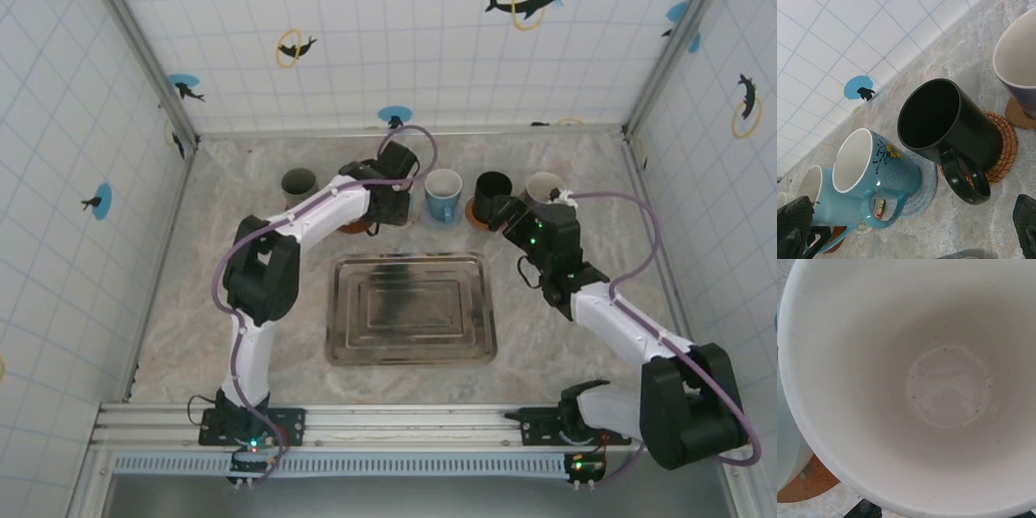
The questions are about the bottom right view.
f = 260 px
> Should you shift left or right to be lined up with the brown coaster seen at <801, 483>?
Left.
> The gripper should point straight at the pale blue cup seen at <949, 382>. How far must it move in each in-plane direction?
Right: 0.2 inches and up: 1.0 inches.
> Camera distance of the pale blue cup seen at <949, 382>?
5.5 inches.
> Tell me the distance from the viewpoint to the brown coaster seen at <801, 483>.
6.2 inches.
